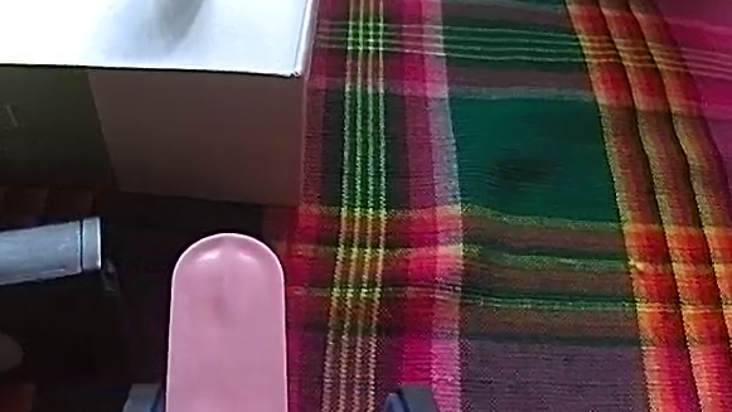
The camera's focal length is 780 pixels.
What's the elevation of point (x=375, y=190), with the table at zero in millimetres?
Measured up from the table, point (x=375, y=190) is at 0 mm.
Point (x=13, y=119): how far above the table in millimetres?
Measured up from the table, point (x=13, y=119) is at 24 mm.
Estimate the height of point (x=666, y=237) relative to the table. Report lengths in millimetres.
Point (x=666, y=237) is 0 mm above the table.
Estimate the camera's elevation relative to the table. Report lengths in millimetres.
The lens's height over the table is 124 mm.
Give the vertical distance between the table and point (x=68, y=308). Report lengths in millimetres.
Measured up from the table, point (x=68, y=308) is at 20 mm.
